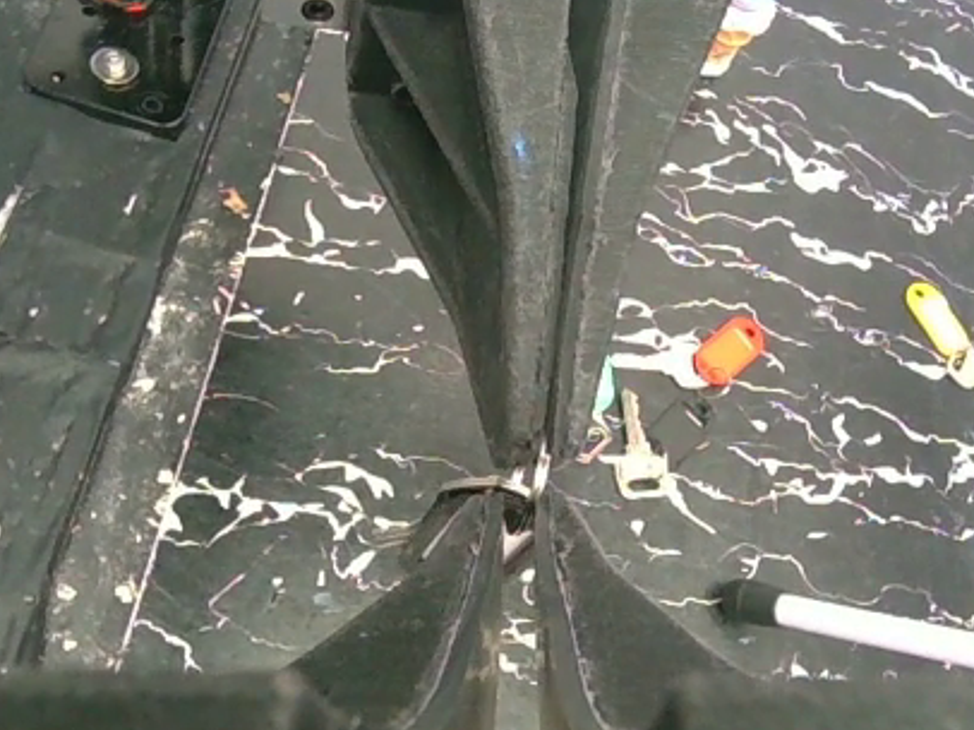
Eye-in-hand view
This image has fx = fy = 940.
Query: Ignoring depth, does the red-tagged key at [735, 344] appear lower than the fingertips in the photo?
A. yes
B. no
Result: B
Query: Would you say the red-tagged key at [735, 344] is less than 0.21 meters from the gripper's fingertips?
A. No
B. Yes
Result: A
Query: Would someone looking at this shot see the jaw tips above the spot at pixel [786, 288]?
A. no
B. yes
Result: A
